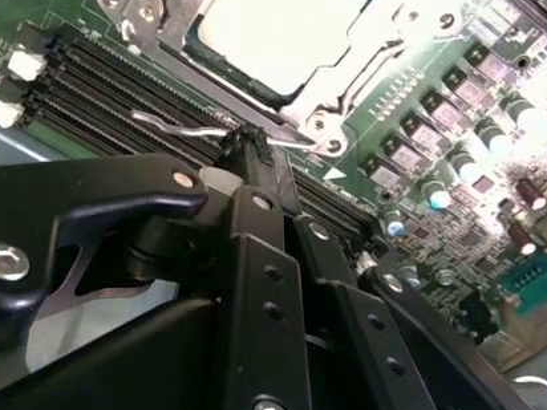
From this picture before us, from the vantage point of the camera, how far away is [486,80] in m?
0.188

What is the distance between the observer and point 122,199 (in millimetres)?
97

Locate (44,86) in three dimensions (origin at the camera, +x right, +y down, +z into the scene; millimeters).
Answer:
(-79, -41, 174)

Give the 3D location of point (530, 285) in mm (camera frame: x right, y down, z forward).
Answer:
(108, 34, 235)

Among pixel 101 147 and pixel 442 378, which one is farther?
pixel 101 147

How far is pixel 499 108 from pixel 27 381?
7.23 inches

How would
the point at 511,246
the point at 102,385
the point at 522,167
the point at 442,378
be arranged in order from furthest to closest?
the point at 511,246 → the point at 522,167 → the point at 442,378 → the point at 102,385

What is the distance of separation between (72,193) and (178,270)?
0.030 meters

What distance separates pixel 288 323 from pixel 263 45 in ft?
0.366

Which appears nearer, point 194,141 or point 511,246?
point 194,141

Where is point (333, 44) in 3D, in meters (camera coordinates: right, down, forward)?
(0.019, -0.052, 0.174)

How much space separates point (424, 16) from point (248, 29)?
5.6 cm

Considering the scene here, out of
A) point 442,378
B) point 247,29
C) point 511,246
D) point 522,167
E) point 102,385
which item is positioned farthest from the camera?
point 511,246

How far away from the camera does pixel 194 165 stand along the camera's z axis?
0.201 m

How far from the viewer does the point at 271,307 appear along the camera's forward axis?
0.087 m

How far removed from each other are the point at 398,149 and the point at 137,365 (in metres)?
0.147

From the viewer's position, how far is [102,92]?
18.2 centimetres

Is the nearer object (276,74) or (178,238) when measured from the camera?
(178,238)

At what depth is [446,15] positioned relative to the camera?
17.7cm

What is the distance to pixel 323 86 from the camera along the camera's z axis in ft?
0.597

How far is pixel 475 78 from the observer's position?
187 millimetres

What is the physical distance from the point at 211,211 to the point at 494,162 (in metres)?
0.136

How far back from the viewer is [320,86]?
0.597ft
